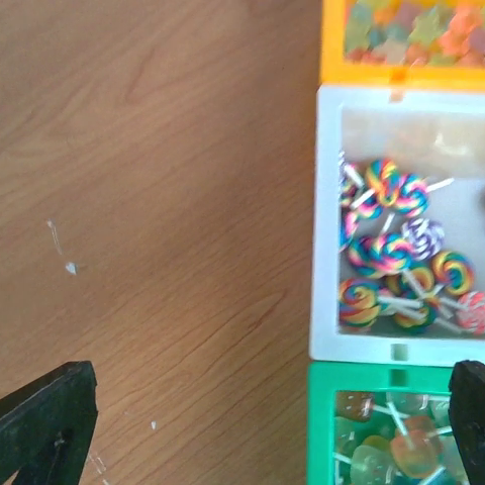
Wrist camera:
Would moving the gripper 36 cm in its pointing direction leave it still before the white bin at pixel (456, 212)? Reply YES or NO.
NO
right of the claw: the green bin at pixel (395, 434)? Reply YES or NO.
YES
Based on this wrist cam shot, is the orange bin at pixel (435, 25) left of where the TCP is now? Reply YES or NO.
NO
Operator question: is the white bin at pixel (456, 212) to the gripper's left in this view? Reply YES or NO.
NO
How far is it, along the gripper's heading, from the fingertips to the orange bin at pixel (435, 25) (cm)?
22.5 cm
